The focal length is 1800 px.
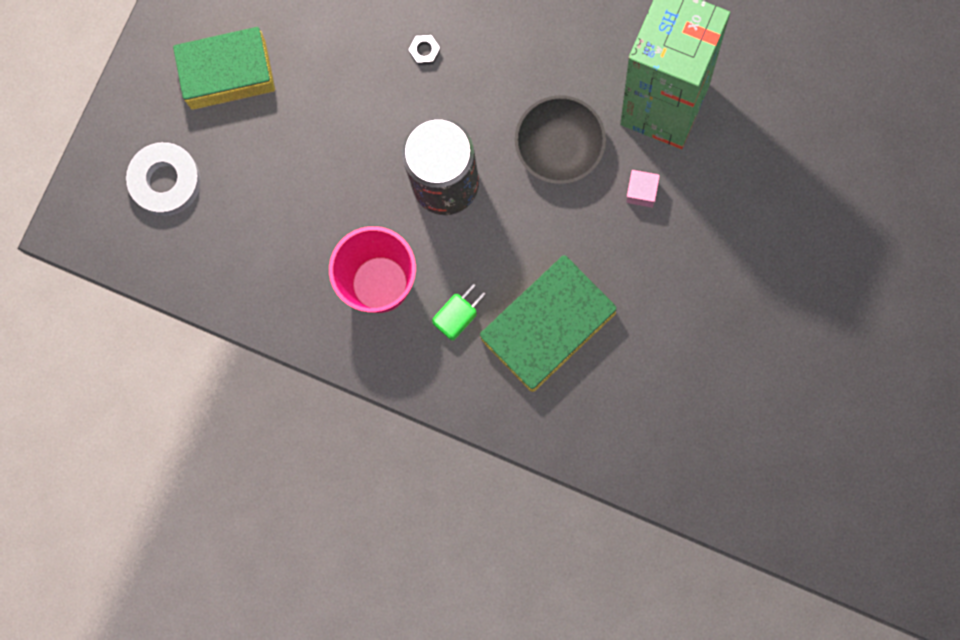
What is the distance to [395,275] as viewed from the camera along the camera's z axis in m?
1.744

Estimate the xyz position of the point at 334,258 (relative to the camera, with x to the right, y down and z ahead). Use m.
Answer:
(-0.136, -0.057, 1.675)

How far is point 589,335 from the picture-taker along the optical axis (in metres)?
1.705

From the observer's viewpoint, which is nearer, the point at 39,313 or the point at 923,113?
the point at 923,113

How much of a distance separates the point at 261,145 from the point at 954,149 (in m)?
0.677

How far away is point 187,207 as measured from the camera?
1768 mm

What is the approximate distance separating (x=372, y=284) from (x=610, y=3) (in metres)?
0.367

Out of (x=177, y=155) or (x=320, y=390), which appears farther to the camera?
(x=320, y=390)

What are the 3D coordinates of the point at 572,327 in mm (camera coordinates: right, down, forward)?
(88, 7, 1706)

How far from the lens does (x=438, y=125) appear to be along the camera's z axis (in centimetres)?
164.5

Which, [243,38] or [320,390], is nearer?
[243,38]

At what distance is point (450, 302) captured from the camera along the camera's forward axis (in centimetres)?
172.1

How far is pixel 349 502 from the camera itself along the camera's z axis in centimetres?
250.3

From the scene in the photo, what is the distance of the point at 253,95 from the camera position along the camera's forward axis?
70.10 inches

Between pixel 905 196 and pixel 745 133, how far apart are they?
0.166m

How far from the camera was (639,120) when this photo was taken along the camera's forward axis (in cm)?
172.1

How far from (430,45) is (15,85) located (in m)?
1.055
